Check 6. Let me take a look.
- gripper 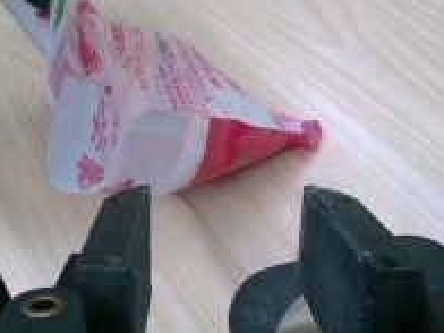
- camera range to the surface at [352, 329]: 80 mm.
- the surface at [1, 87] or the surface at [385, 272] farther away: The surface at [1, 87].
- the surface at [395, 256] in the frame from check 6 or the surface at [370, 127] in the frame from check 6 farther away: The surface at [370, 127] in the frame from check 6.
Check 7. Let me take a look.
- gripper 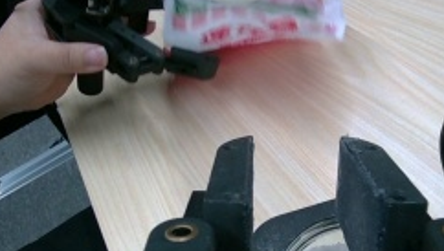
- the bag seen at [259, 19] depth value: 313 mm.
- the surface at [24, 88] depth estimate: 328 mm.
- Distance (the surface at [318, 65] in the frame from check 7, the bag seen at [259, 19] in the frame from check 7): 71 mm.
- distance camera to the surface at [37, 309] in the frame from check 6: 63 mm.
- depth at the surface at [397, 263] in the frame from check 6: 76 mm.
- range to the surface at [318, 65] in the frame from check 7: 346 mm.
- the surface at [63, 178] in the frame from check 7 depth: 1302 mm.
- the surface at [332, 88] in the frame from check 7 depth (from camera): 321 mm.
